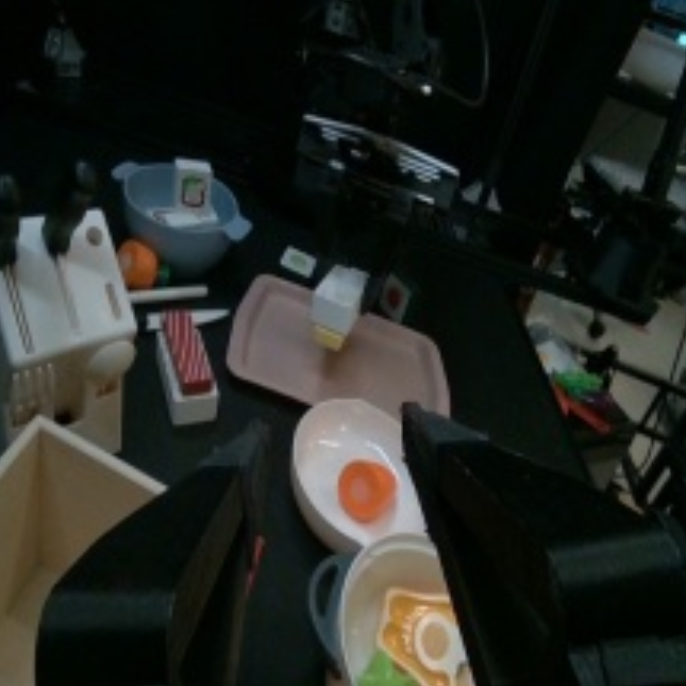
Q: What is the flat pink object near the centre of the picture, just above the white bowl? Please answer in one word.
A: Tray
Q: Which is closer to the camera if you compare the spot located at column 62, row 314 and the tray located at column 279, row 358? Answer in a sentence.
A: The closer one is the spot located at column 62, row 314.
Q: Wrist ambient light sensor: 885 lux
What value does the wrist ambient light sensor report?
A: 885 lux
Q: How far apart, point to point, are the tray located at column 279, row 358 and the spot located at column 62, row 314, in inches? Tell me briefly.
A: About 10 inches.
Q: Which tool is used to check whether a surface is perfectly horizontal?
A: A spirit level
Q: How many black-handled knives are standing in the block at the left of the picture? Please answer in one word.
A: Two
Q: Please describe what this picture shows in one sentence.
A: Two dark gripper fingers extend over a black table that holds toy kitchen items, including bowls, a pink tray, a knife block, a wooden box and imitation food.
